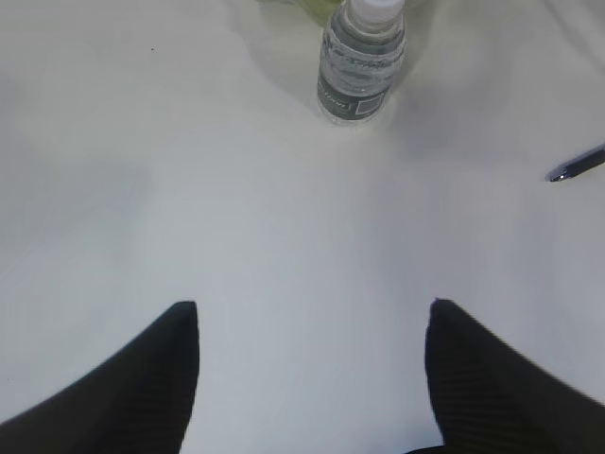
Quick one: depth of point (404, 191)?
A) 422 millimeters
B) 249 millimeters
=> A)
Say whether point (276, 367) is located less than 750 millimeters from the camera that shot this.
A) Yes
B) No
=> A)
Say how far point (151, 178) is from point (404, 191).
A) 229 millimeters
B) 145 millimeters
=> A)
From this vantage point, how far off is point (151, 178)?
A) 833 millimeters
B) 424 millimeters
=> B)
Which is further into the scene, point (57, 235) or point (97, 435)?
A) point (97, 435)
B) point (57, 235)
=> B)
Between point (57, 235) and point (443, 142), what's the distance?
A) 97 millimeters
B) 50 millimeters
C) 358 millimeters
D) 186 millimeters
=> C)
